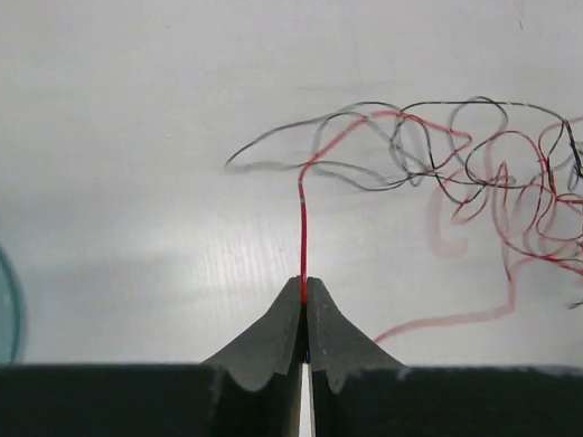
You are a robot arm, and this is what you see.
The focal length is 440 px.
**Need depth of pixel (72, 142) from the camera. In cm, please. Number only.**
30.7

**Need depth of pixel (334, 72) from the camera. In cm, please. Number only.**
38.5

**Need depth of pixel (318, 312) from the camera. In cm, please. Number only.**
10.8

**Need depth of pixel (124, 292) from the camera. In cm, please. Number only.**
31.0

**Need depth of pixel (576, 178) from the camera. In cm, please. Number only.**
48.6

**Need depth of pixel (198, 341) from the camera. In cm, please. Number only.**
32.4

